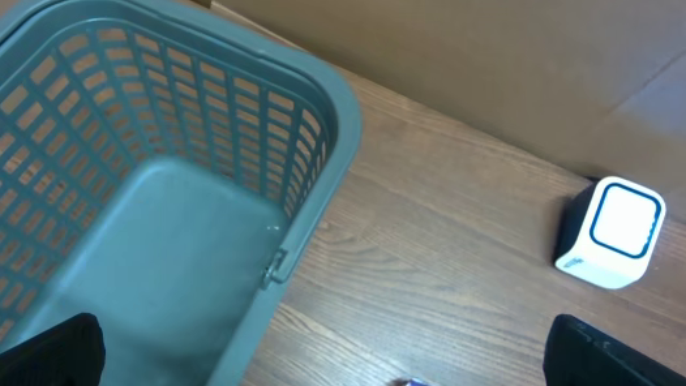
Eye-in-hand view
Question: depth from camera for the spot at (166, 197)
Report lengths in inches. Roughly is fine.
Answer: 22 inches

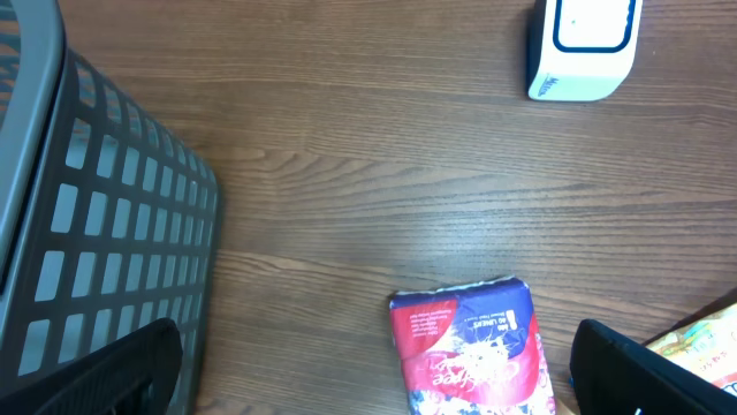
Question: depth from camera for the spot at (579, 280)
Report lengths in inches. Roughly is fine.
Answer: 16 inches

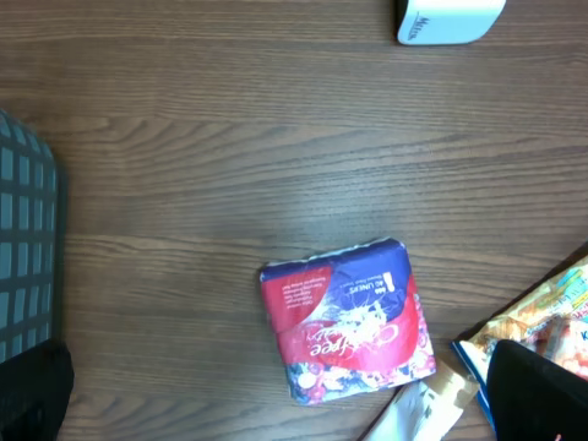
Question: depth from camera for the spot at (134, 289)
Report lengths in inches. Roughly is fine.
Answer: 16 inches

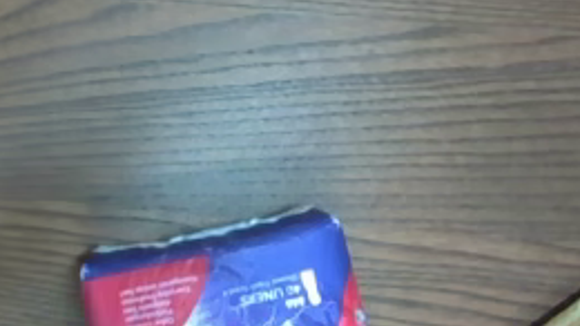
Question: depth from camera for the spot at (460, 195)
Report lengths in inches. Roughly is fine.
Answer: 18 inches

